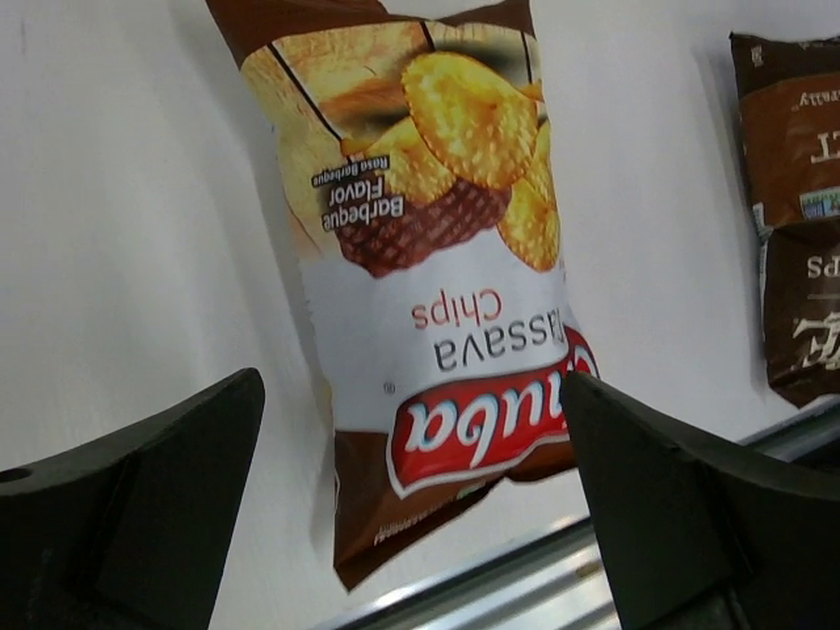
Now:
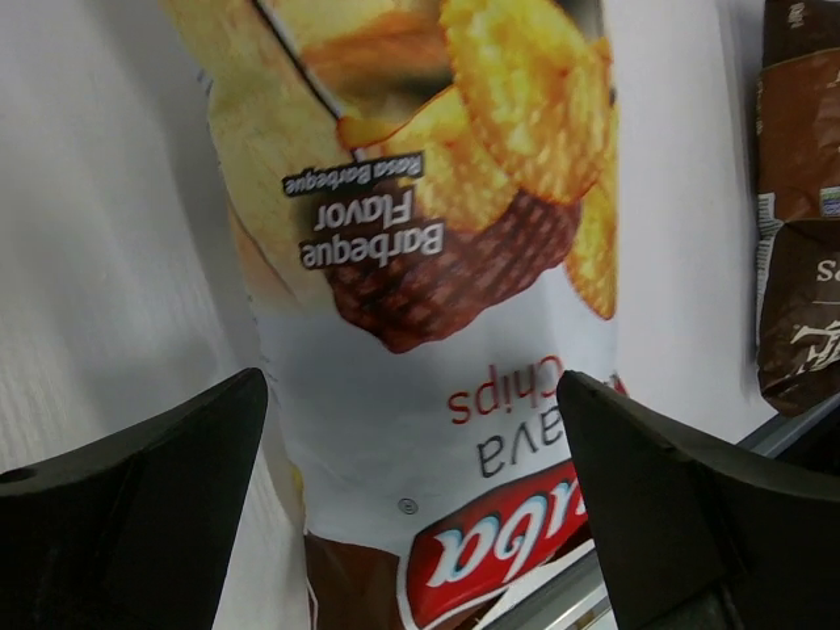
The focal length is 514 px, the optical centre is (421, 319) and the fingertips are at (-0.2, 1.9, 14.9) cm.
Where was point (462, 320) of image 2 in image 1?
[419, 258]
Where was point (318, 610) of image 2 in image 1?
[339, 489]
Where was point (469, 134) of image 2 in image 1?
[420, 144]
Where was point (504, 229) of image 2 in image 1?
[447, 202]
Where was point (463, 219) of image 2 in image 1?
[417, 195]
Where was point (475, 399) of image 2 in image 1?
[430, 312]
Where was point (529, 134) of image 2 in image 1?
[464, 144]
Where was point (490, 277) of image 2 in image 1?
[438, 232]
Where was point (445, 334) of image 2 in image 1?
[407, 266]
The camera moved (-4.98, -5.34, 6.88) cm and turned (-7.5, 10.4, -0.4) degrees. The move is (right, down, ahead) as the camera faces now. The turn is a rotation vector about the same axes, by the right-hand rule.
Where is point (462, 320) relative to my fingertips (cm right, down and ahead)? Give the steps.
Match in image 1: (419, 258)
Lens distortion: small
Without the rotation = (419, 258) rotated by (7.5, -10.4, 0.4) degrees = (324, 186)
Parallax in x = 324 - 462 = -138 px
Pixels from centre = 324 - 421 = -97 px
Depth = (focal length · move right - pixels from centre · move ahead) / parallax = (514 · (-4.98) - (-97) · 6.88) / (-138) = (-2559.72 - (-667.36)) / (-138) = -1892.36 / (-138) = 13.7 cm
Right of the camera = (x - centre x) · depth / focal length = (462 - 421) · 13.7 / 514 = 1.1 cm
Down from the camera = (y - centre y) · depth / focal length = (320 - 319) · 13.7 / 514 = 0.0 cm
From the fingertips = (right, down, depth) - fingertips = (1.1, 0.0, 13.7) - (-0.2, 1.9, 14.9) = (1.3, -1.9, -1.2) cm
Between the fingers? no
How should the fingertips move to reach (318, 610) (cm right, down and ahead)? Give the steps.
Match in image 1: (339, 489)
Lens distortion: small
Without the rotation = (339, 489) rotated by (7.5, -10.4, 0.4) degrees = (243, 422)
Parallax in y = 422 - 610 = -188 px
Pixels from centre = 422 - 319 = 103 px
Depth = (focal length · move down - pixels from centre · move ahead) / parallax = (514 · (-5.34) - 103 · 6.88) / (-188) = (-2744.76 - 708.64) / (-188) = -3453.4 / (-188) = 18.4 cm
Right of the camera ≈ -3.8 cm
Down from the camera ≈ 10.6 cm
From the fingertips = (right, down, depth) - fingertips = (-3.8, 10.6, 18.4) - (-0.2, 1.9, 14.9) = (-3.6, 8.7, 3.5) cm
Between the fingers? no
